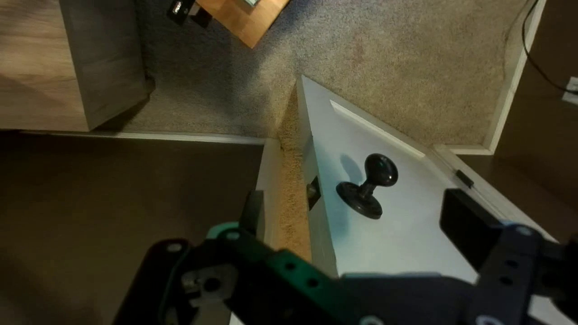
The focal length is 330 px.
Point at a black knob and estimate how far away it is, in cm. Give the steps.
Position in the image: (356, 194)
Edges: (352, 207), (394, 165)
Apparent size = √((394 - 352)² + (207 - 165)²) = 59 px
True size ≈ 7.4 cm
Distance from the camera = focal length · true size / apparent size = 330 · 7.4 / 59 = 41.4 cm
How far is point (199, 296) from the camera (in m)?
0.115
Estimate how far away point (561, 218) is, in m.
0.940
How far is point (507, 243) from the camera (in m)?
0.108
